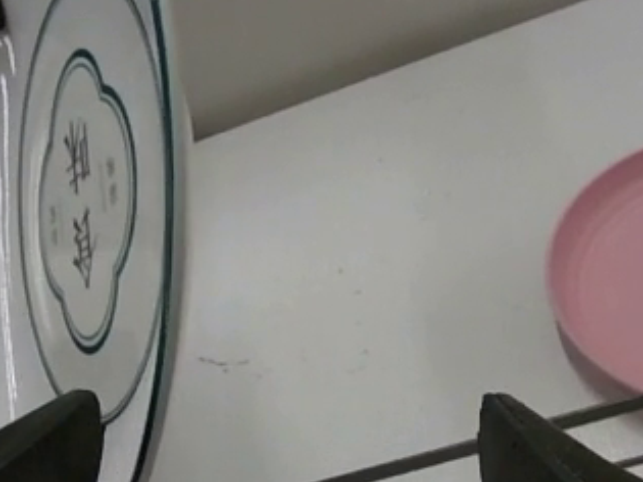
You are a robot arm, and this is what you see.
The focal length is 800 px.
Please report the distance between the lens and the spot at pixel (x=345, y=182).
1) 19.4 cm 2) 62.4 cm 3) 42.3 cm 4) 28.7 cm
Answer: 2
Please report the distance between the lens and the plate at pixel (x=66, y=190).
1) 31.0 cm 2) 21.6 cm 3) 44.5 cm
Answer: 2
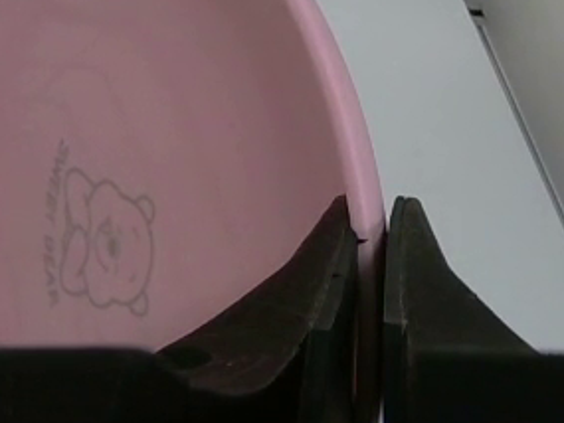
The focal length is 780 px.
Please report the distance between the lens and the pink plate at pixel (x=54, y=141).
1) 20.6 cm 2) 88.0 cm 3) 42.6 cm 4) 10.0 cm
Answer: 1
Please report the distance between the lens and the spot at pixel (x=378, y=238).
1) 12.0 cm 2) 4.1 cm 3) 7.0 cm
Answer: 1
